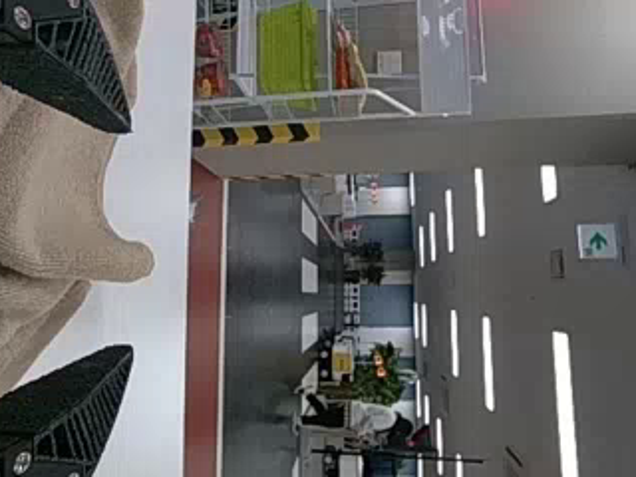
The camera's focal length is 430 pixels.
* **point (611, 253) range from camera:** 2.86 m
* **depth diff point (207, 446) - point (179, 110):** 2.17 m
* **point (293, 293) vs point (255, 356) closest:** point (255, 356)
* **range to point (495, 408):** 5.81 m
* **estimated depth of point (519, 78):** 2.11 m
